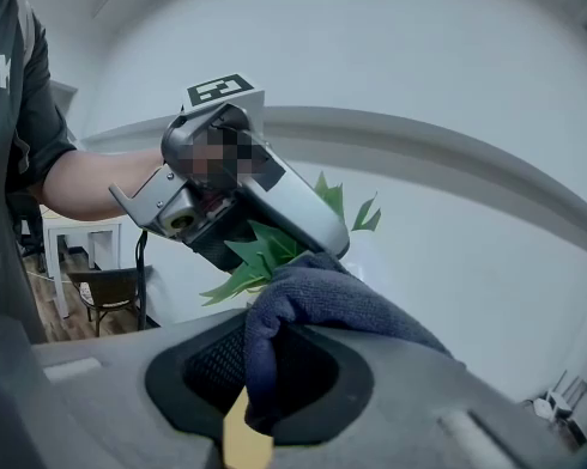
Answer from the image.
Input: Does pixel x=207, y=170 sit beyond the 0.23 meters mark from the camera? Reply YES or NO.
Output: NO
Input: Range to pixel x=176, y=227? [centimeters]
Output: around 11.8 centimeters
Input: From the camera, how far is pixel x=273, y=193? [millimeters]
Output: around 106 millimeters
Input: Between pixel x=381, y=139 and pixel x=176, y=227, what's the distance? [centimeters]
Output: around 74.9 centimeters
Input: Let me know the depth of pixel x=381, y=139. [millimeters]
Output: around 618 millimeters
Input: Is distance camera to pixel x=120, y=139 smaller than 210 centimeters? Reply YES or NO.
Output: YES
